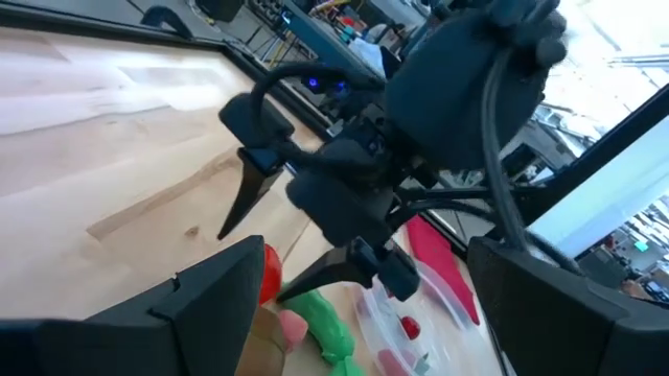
If I drew a straight line from the spot at pixel <266, 343> to the spot at pixel <241, 71>, how long would it be? Answer in inches.
=> 28.1 inches
Depth of the spot at pixel <187, 124> from the viewer? Answer in inches.
=> 18.5 inches
Find the depth of the spot at pixel <20, 143>. Answer in inches.
=> 11.0 inches
Estimate the distance between the camera and the spot at pixel <225, 42>. Answer in inches.
=> 31.3 inches
Which sits further from the lens, the spot at pixel <189, 163> or the spot at pixel <615, 33>?
=> The spot at pixel <615, 33>
From where the camera stands, is the spot at pixel <266, 343> or the spot at pixel <241, 71> closer?
=> The spot at pixel <266, 343>
